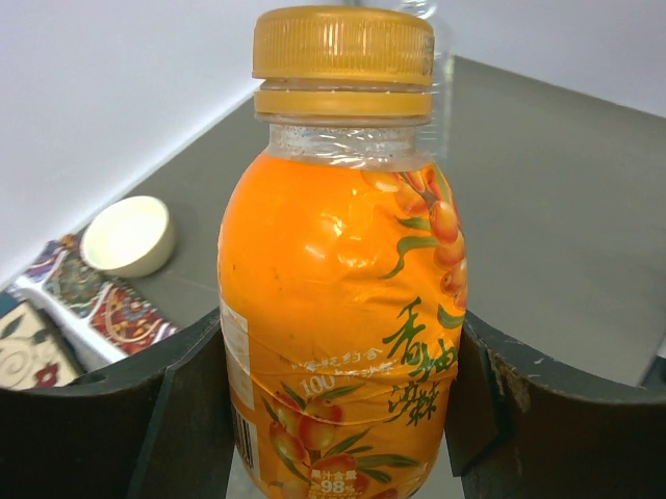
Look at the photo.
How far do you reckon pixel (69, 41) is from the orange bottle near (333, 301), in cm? 64.4
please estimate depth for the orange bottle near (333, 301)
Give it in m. 0.078
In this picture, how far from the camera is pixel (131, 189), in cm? 66.5
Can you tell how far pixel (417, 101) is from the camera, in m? 0.084
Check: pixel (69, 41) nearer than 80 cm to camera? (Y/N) Y.
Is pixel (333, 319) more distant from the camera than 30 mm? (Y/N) Y.
